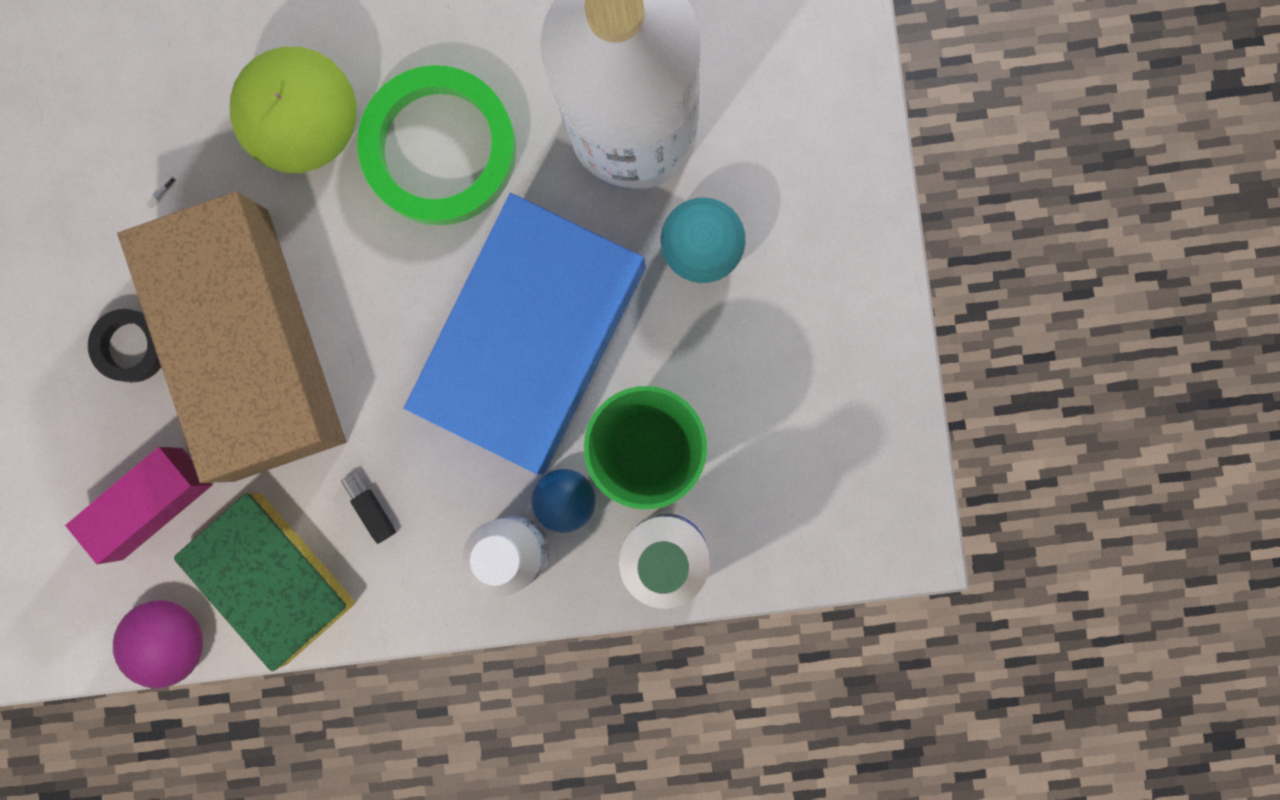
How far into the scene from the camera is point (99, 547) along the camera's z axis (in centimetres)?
112.8

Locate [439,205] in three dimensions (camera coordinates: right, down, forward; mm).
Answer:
(-134, -130, 1160)

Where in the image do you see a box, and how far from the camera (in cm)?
(231, 338), 109.9 cm

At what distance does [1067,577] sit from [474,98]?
0.90 meters

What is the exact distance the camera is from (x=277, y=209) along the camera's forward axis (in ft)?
3.90

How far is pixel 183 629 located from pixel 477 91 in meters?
0.41

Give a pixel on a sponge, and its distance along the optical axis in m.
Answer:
(264,580), 1.141 m

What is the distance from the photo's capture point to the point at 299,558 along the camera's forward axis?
1141mm

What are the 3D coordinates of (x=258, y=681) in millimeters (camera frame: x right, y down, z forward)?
(-392, 289, 1781)

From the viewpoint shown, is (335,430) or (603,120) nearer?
(603,120)

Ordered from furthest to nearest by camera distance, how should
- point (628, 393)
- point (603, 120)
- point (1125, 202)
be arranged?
point (1125, 202), point (628, 393), point (603, 120)

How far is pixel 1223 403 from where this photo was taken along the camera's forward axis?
1764mm

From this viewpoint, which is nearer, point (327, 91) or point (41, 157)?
point (327, 91)

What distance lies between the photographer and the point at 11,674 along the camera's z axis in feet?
3.87

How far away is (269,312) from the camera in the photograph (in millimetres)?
1099

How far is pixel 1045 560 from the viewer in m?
1.76

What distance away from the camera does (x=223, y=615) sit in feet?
3.74

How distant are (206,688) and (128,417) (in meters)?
0.67

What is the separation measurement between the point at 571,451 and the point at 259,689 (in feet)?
2.44
